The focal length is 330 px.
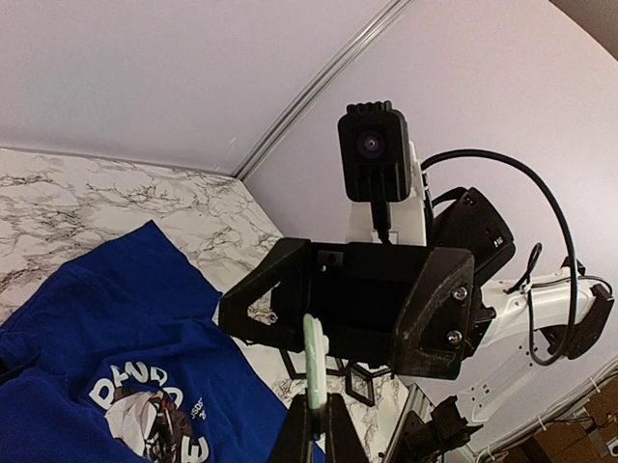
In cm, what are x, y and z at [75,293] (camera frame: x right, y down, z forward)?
(-26.8, 6.2, 29.4)

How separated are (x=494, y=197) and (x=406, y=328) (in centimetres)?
65.9

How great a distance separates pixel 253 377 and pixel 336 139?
595 mm

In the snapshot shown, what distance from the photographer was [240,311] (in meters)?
0.133

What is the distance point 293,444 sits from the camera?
0.065m

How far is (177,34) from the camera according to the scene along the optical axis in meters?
0.436

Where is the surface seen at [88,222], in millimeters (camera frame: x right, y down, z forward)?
(-321, -22, 384)

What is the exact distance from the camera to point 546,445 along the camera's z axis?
1436 millimetres

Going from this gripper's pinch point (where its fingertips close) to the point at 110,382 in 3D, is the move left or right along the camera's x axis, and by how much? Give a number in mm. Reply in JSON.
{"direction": "left", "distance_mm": 196}

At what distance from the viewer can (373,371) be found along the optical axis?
620 mm

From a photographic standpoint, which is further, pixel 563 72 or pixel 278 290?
pixel 563 72

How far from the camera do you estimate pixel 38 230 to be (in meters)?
0.308

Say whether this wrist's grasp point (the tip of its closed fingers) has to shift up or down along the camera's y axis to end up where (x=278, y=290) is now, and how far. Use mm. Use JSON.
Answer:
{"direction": "up", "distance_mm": 23}

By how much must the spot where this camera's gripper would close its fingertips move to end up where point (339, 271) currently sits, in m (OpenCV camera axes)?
(0.013, -0.034, 0.094)

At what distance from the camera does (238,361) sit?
0.412 metres

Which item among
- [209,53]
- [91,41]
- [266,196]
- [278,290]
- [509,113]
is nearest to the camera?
[278,290]

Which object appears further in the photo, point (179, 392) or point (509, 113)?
point (509, 113)

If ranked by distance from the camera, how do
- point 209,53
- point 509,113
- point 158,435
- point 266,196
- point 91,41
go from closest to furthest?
point 158,435 → point 91,41 → point 209,53 → point 509,113 → point 266,196

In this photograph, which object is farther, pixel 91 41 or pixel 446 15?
pixel 446 15

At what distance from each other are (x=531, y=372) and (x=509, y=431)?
0.410 m

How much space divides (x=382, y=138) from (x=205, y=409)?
1.093ft

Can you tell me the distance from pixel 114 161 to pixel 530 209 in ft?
2.776

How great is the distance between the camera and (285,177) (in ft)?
2.822

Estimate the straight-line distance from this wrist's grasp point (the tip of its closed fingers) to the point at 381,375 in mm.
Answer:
625

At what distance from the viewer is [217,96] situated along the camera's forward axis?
2.036 feet

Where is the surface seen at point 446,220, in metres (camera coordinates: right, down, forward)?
(0.100, -0.013, 0.235)

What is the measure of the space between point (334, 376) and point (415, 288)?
0.488 meters
